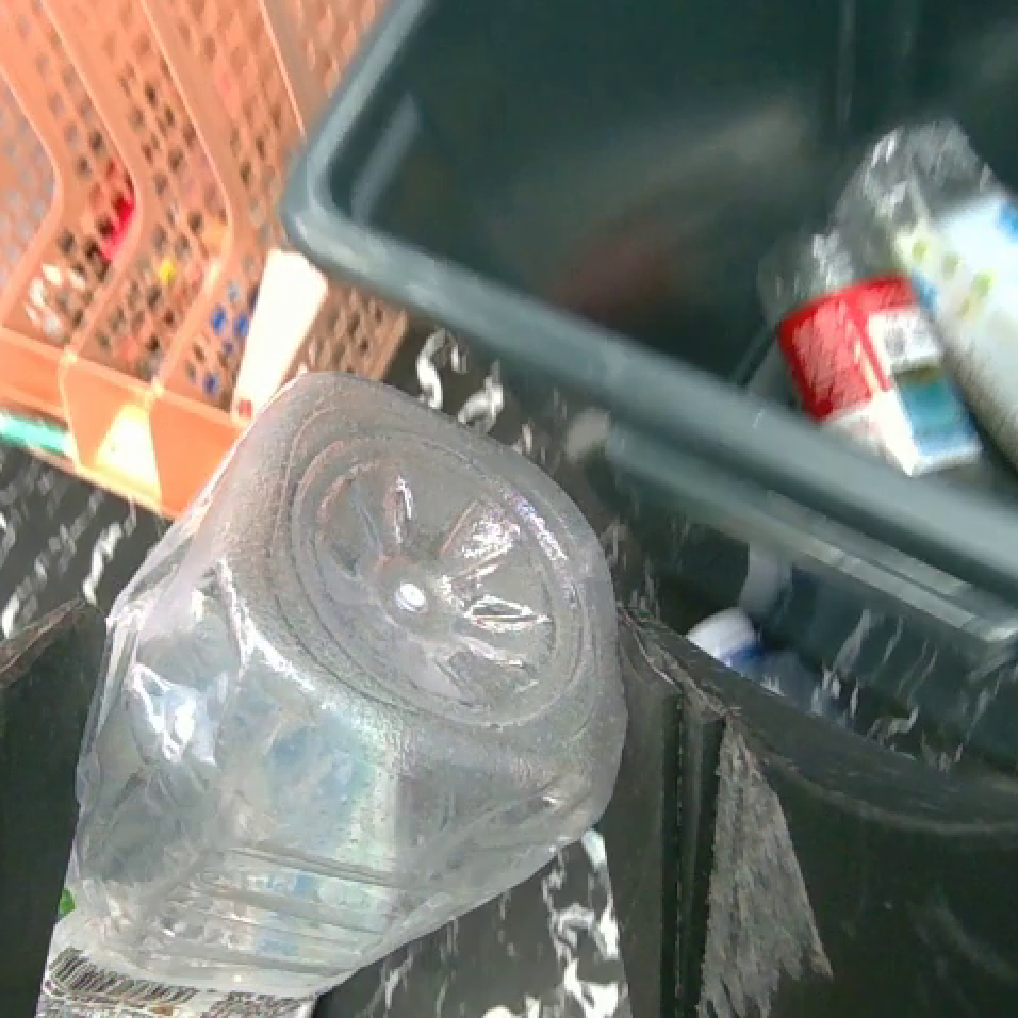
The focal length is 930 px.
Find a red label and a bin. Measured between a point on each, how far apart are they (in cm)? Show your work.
Red label: at (835, 367), depth ~ 40.8 cm
Bin: at (571, 150), depth ~ 27.6 cm
Difference across the image ~ 14.8 cm
Depth difference = 40.8 - 27.6 = 13.2 cm
Total distance = sqrt(difference across the image**2 + depth difference**2) = sqrt(14.8**2 + 13.2**2) = 19.8 cm
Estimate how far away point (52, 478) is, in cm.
68.2
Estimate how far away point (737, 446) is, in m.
0.169
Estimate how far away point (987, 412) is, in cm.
41.2
